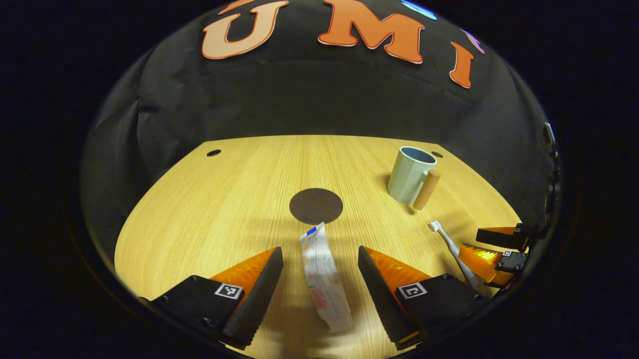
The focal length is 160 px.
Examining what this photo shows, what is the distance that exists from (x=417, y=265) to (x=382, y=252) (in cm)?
5.8

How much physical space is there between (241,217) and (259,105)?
1.511 feet

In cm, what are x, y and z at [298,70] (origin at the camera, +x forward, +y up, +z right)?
(40.2, 42.4, -7.2)

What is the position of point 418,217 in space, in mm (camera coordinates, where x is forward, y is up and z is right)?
(239, -71, 174)

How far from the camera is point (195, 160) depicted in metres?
0.40

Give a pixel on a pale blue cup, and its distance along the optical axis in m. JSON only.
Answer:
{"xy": [410, 173], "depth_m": 0.243}

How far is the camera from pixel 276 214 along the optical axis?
0.24m

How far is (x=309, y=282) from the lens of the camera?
0.14 metres

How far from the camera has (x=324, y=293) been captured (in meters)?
0.13

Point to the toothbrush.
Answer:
(452, 247)

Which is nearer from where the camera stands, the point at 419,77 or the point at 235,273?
the point at 235,273

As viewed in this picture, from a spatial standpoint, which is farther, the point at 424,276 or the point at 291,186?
the point at 291,186

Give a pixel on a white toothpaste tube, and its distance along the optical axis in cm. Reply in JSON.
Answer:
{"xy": [323, 277], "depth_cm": 14.4}

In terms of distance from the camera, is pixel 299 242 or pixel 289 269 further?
pixel 299 242

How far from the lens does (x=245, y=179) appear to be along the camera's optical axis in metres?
0.32

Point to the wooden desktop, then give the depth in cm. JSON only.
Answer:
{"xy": [210, 209], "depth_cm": 23.5}

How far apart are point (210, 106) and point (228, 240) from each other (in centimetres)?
57.4

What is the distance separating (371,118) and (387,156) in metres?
0.22

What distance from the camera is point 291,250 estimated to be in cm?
18.8

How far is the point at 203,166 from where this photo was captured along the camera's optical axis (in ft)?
1.19

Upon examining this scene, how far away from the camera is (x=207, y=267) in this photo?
14.4cm

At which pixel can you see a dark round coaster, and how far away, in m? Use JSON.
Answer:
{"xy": [316, 206], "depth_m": 0.260}
